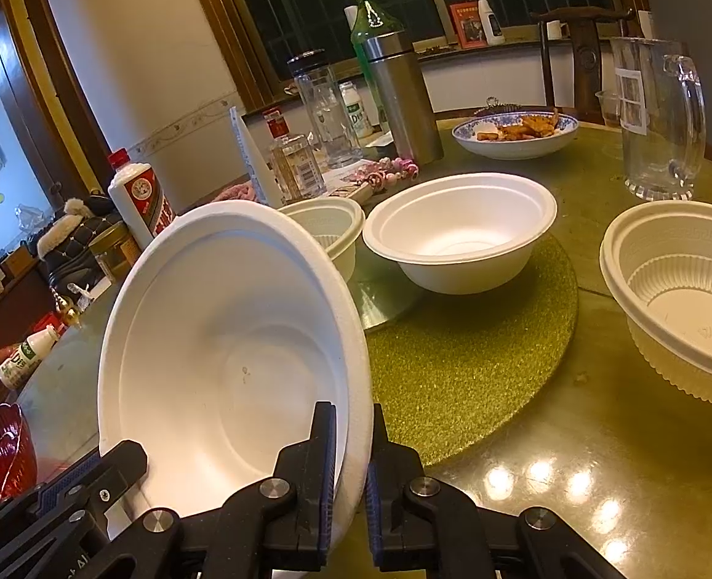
**The spot at column 292, row 548 vs the spot at column 629, row 435: is the first one nearer the camera?**
Yes

**I'd like the distance from the camera to the spot at column 367, row 249. (Unit: cm) Answer in a sentence.**
I'd say 34.6cm.

**How much distance separates the camera from the spot at column 73, row 229 (cm)? Tell me briefly.**
59.5cm, roughly.

**The spot at column 591, row 170 or the spot at column 59, row 553: which one is farther away from the camera? Answer in a sentence.**
My answer is the spot at column 591, row 170.

